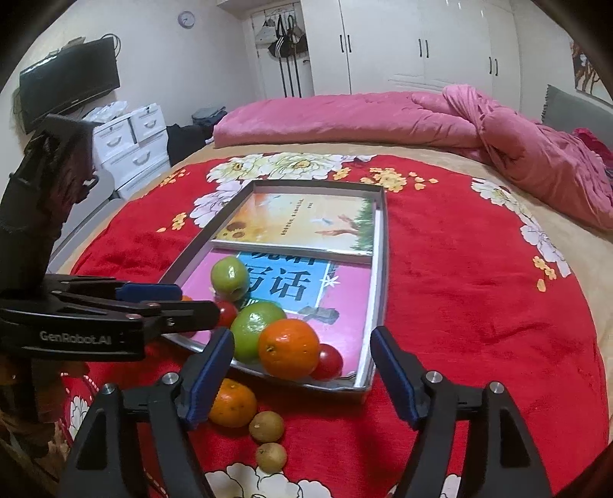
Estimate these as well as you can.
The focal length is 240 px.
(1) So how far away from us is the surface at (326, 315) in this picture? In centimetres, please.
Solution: 21.3 centimetres
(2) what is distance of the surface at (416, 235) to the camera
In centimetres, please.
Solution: 27.5 centimetres
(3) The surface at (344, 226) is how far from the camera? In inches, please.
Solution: 11.7 inches
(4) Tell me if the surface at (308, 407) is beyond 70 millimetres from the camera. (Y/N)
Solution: Y
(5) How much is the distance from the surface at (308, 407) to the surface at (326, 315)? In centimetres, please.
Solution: 8.6 centimetres
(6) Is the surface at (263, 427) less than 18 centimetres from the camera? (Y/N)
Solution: Y
